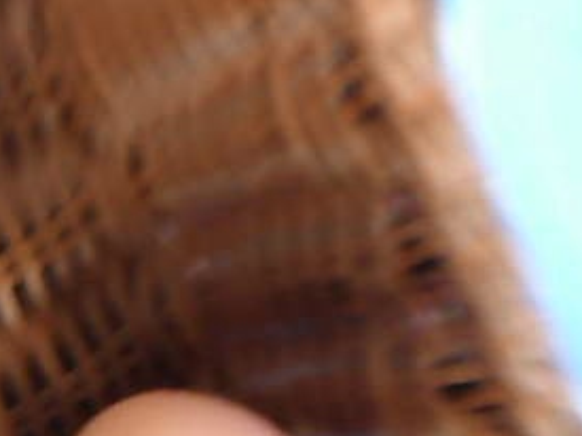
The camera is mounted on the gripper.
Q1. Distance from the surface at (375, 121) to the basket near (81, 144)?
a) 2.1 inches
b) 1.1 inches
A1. a) 2.1 inches

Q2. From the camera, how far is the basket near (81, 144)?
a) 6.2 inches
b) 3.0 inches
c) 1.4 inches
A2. a) 6.2 inches

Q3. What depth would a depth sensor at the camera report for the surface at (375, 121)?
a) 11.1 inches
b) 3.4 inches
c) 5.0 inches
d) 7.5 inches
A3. c) 5.0 inches

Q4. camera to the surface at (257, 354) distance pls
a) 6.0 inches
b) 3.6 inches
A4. a) 6.0 inches

